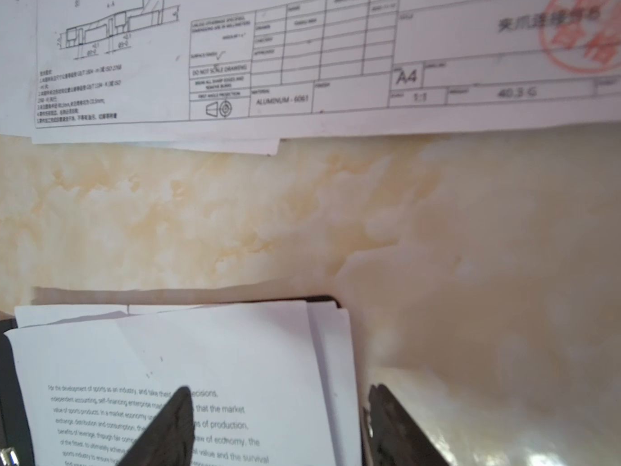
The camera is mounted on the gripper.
Prompt: Let me know the depth of the surface at x=146, y=57.
(A) 29.5 cm (B) 13.6 cm (C) 63.7 cm (D) 137.8 cm
Response: B

Prompt: Let me know the depth of the surface at x=25, y=201.
(A) 9.4 cm (B) 17.8 cm
Response: B

Prompt: Let me know the depth of the surface at x=123, y=236.
(A) 23.9 cm (B) 15.1 cm
Response: B

Prompt: Let me know the depth of the surface at x=40, y=122.
(A) 23.9 cm (B) 16.6 cm
Response: B

Prompt: Let me know the depth of the surface at x=500, y=1.
(A) 9.4 cm (B) 16.2 cm
Response: A

